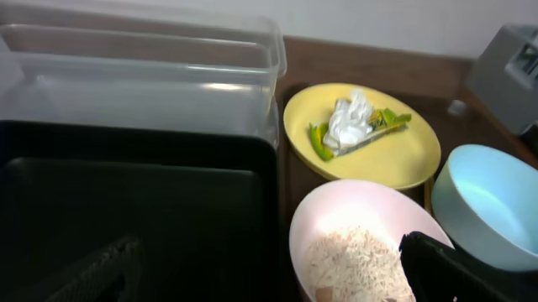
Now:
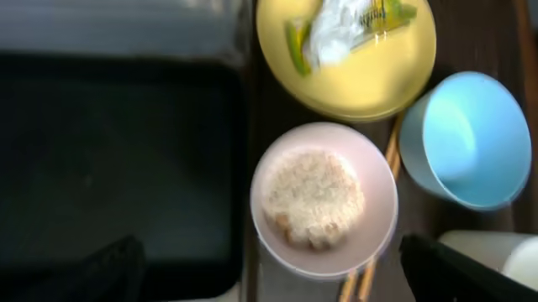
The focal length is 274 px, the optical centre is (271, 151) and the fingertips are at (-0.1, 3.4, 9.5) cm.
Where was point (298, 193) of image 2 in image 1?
[340, 260]
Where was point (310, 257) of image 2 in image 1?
out of view
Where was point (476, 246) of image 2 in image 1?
out of view
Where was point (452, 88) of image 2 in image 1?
[463, 158]
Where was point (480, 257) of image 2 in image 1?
out of view
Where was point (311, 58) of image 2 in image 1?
[332, 143]
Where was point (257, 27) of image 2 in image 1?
[284, 123]
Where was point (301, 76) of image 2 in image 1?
[324, 162]
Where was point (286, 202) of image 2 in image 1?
[327, 273]
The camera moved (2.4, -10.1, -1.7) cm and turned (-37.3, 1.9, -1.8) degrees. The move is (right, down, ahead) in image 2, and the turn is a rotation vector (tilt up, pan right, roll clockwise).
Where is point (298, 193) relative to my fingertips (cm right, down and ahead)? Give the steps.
In image 1: (340, 260)
Lens distortion: small
With the camera's turn undone = (340, 260) rotated by (37.3, -1.9, 1.8) degrees = (327, 76)
Parallax in y = 76 - 193 = -117 px
Pixels from centre = 76 - 151 = -75 px
Depth = (focal length * move down - pixels from centre * move ahead) / parallax = (274 * (-10.1) - (-75) * (-1.7)) / (-117) = (-2767.4 - 127.5) / (-117) = -2894.9 / (-117) = 24.7 cm
Right of the camera = (x - centre x) * depth / focal length = (298 - 271) * 24.7 / 274 = 2.4 cm
Down from the camera = (y - centre y) * depth / focal length = (193 - 151) * 24.7 / 274 = 3.8 cm
Offset = (right, down, depth) - fingertips = (2.4, 3.8, 24.7) - (-0.1, 3.4, 9.5) = (2.5, 0.4, 15.2) cm
Between the fingers? no
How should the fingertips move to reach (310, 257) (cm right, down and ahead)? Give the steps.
In image 1: out of view, so can't triangulate
Estimated depth ~ 24.2 cm
Right of the camera = (x - centre x) * depth / focal length = (310 - 271) * 24.2 / 274 = 3.4 cm
Down from the camera = (y - centre y) * depth / focal length = (257 - 151) * 24.2 / 274 = 9.4 cm
Offset = (right, down, depth) - fingertips = (3.4, 9.4, 24.2) - (-0.1, 3.4, 9.5) = (3.5, 6.0, 14.7) cm
Between the fingers? no
